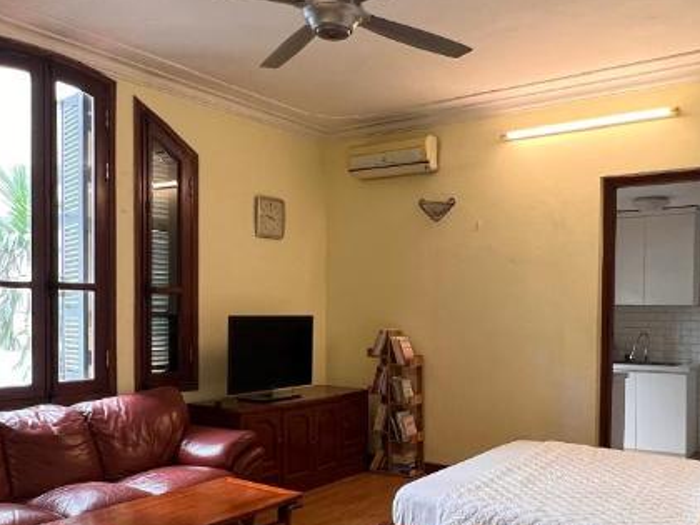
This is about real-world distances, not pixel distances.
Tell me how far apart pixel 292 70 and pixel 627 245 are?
3.73 metres

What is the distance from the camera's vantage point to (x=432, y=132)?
5588 mm

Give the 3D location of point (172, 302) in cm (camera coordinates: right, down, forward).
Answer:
(-125, 31, 481)

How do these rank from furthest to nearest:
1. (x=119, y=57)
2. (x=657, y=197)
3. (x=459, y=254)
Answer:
(x=657, y=197), (x=459, y=254), (x=119, y=57)

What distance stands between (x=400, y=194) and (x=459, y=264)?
80 cm

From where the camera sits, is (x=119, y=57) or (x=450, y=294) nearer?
(x=119, y=57)

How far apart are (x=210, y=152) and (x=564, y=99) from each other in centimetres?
257

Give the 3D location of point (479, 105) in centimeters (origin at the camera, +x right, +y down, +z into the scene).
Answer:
(97, -114, 525)

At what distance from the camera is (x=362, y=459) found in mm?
5483

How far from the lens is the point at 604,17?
3.74 meters

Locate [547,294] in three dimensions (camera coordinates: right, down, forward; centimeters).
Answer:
(145, 26, 496)

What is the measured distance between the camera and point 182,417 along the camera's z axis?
14.2ft

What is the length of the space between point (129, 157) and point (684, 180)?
3609 millimetres

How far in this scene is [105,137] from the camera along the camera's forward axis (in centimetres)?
439

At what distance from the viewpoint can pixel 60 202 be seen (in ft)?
13.7

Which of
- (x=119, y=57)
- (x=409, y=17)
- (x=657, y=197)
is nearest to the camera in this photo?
(x=409, y=17)

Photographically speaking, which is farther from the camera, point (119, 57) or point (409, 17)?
point (119, 57)

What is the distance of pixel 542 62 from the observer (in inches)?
174

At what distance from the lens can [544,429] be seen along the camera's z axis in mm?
4902

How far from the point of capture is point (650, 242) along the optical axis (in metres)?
6.39

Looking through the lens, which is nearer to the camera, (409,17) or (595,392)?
(409,17)

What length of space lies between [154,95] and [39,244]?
1.34 meters

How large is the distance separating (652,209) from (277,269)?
3556 millimetres
